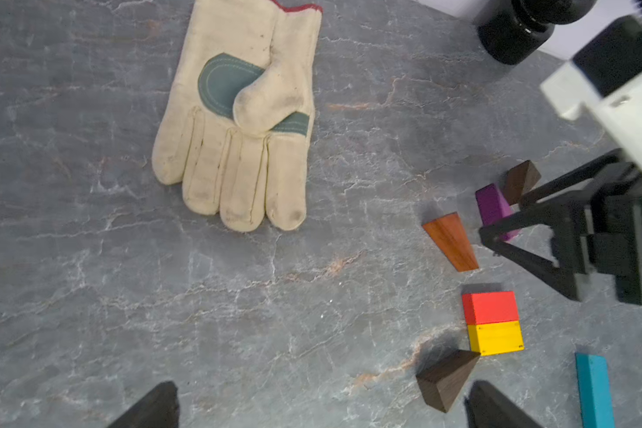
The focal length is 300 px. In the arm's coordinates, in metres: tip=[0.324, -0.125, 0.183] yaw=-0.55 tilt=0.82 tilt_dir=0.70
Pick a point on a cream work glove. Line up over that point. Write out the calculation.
Cream work glove: at (239, 109)
Going straight down, the gripper lands at: (253, 354)
Gap right in the picture ≈ -0.028 m
Gap up in the picture ≈ 0.195 m
Picture right, in the arm's axes = (cos(yaw), sin(yaw)) = (cos(-0.55), sin(-0.55)) = (0.853, -0.523)
Picture up, in the arm's axes = (-sin(yaw), cos(yaw)) = (0.523, 0.853)
Move = gap right × picture right + gap up × picture up = -0.028 × (0.853, -0.523) + 0.195 × (0.523, 0.853) = (0.078, 0.181) m
Target = tip + move = (0.324, -0.125) + (0.078, 0.181) = (0.402, 0.056) m
Distance to move = √(0.078² + 0.181²) = 0.197 m
Lined up to begin with (within 0.02 m)? 0.197 ≥ 0.02, so no
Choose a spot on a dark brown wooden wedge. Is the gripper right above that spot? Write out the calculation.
Dark brown wooden wedge: at (445, 381)
Going straight down, the gripper lands at: (253, 354)
Gap right in the picture ≈ 0.165 m
Gap up in the picture ≈ -0.023 m
Picture right, in the arm's axes = (cos(yaw), sin(yaw)) = (cos(-0.55), sin(-0.55)) = (0.853, -0.523)
Picture up, in the arm's axes = (-sin(yaw), cos(yaw)) = (0.523, 0.853)
Move = gap right × picture right + gap up × picture up = 0.165 × (0.853, -0.523) + (-0.023) × (0.523, 0.853) = (0.129, -0.106) m
Target = tip + move = (0.324, -0.125) + (0.129, -0.106) = (0.453, -0.231) m
Distance to move = √(0.129² + (-0.106)²) = 0.167 m
Lined up (within 0.02 m)? 0.167 ≥ 0.02, so no
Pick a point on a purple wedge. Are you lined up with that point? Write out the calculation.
Purple wedge: at (491, 204)
Going straight down, the gripper lands at: (253, 354)
Gap right in the picture ≈ 0.261 m
Gap up in the picture ≈ 0.147 m
Picture right, in the arm's axes = (cos(yaw), sin(yaw)) = (cos(-0.55), sin(-0.55)) = (0.853, -0.523)
Picture up, in the arm's axes = (-sin(yaw), cos(yaw)) = (0.523, 0.853)
Move = gap right × picture right + gap up × picture up = 0.261 × (0.853, -0.523) + 0.147 × (0.523, 0.853) = (0.300, -0.011) m
Target = tip + move = (0.324, -0.125) + (0.300, -0.011) = (0.624, -0.136) m
Distance to move = √(0.300² + (-0.011)²) = 0.300 m
Lined up (within 0.02 m)? 0.300 ≥ 0.02, so no
